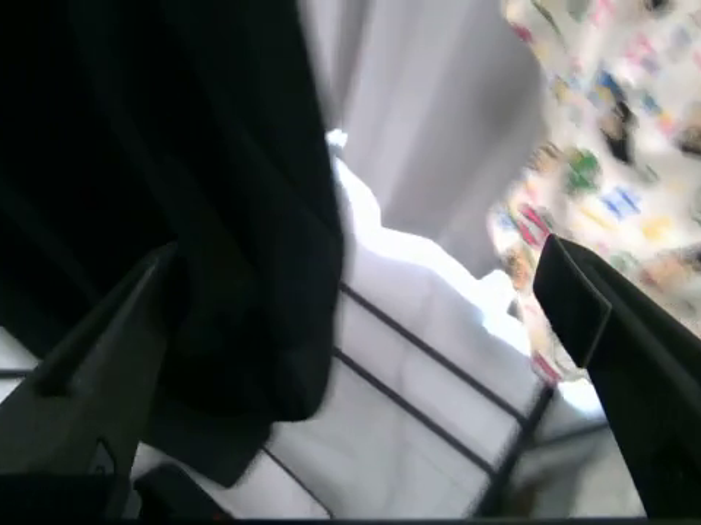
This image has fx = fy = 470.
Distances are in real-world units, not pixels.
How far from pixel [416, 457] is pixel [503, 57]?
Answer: It's about 82.8 centimetres.
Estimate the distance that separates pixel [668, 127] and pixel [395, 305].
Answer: I'd say 86.7 centimetres.
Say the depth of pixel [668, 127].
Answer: 39.9 centimetres from the camera.
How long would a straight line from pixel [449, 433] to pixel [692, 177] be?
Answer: Around 85.3 centimetres.
